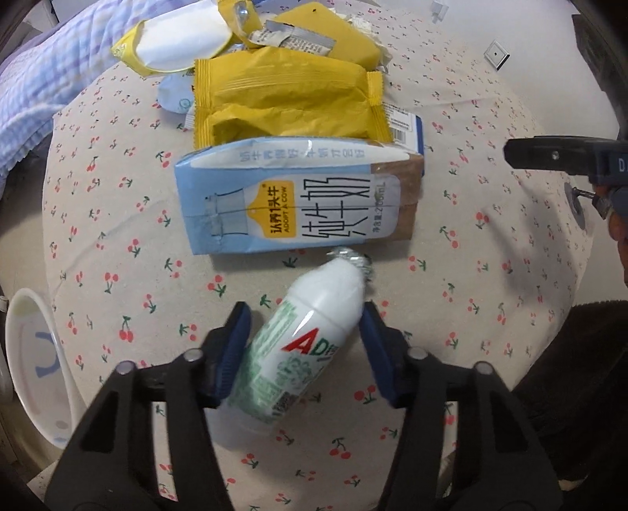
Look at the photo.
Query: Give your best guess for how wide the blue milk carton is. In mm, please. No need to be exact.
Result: 52
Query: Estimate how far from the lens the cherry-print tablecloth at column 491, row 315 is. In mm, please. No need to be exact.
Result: 136
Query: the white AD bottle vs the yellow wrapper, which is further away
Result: yellow wrapper
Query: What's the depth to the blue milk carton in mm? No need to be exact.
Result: 109
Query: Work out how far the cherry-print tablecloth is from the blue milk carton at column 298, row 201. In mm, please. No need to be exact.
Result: 161
